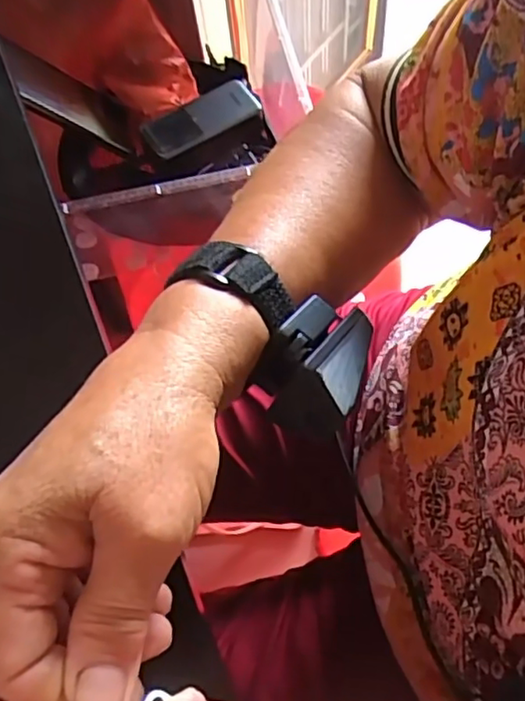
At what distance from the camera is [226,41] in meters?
0.742

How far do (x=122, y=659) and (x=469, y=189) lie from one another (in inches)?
8.95

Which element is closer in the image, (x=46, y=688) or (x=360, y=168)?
(x=46, y=688)

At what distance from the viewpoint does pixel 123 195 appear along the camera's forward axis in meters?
0.529

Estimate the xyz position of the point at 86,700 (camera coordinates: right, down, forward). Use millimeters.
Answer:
(-52, 103, 182)

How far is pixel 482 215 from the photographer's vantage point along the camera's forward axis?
0.278m

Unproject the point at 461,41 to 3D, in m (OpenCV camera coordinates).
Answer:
(0.081, -0.126, 0.249)

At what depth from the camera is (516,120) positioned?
227 mm

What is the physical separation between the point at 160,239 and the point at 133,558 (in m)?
0.487

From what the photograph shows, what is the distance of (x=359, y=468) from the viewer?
39.9 centimetres

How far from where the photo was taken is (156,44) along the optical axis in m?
0.693

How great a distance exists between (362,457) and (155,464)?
0.232 metres

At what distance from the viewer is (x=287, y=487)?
1.564ft

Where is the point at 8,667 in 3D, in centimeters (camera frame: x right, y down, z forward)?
(-7.3, 9.2, 18.1)

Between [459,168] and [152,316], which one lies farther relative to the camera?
[459,168]

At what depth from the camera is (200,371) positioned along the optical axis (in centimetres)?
22.1

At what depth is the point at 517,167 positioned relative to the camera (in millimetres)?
235

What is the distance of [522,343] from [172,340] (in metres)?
0.129

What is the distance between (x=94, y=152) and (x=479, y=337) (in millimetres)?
561

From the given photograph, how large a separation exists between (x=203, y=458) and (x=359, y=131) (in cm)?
18.9

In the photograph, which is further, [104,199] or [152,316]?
[104,199]

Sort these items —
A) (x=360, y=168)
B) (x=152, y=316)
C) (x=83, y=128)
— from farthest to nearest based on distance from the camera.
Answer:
(x=83, y=128)
(x=360, y=168)
(x=152, y=316)

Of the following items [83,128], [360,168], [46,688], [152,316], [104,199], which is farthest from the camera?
[83,128]
